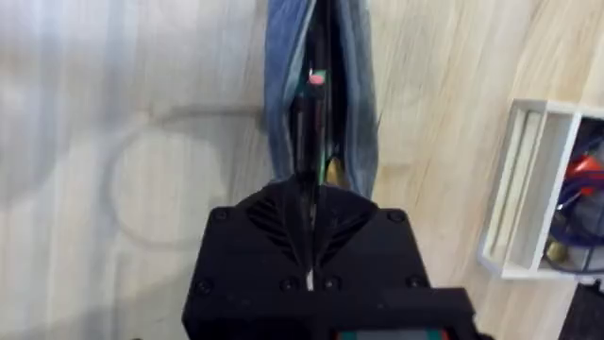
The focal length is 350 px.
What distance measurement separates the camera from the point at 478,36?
34.3 cm

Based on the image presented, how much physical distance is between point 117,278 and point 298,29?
10.97 inches

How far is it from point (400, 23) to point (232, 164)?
0.678 ft

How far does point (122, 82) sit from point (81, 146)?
0.215 ft

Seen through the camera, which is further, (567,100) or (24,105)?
(567,100)

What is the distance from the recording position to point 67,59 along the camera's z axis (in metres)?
0.280

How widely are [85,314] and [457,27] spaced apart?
0.450m

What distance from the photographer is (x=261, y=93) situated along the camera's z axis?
31.4 cm

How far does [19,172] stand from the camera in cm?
29.0

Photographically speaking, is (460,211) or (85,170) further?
(460,211)

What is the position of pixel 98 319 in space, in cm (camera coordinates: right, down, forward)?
(-19.8, 14.8, 32.9)

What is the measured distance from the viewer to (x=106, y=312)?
0.329 metres

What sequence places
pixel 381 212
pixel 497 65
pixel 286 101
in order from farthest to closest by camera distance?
pixel 497 65 → pixel 286 101 → pixel 381 212

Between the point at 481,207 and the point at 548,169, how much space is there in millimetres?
75

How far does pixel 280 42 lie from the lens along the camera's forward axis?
9.47 inches

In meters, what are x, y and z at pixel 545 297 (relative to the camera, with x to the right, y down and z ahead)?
(0.301, 0.166, 0.433)

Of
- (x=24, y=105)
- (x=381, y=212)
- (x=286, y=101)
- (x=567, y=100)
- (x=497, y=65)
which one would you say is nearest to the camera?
(x=381, y=212)

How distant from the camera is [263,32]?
30.4 cm

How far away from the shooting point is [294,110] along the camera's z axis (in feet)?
0.764

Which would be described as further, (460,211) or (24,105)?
(460,211)

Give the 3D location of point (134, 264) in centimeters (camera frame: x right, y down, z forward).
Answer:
(-16.2, 9.4, 32.5)

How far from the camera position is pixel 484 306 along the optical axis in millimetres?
417

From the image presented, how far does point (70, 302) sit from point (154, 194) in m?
0.130
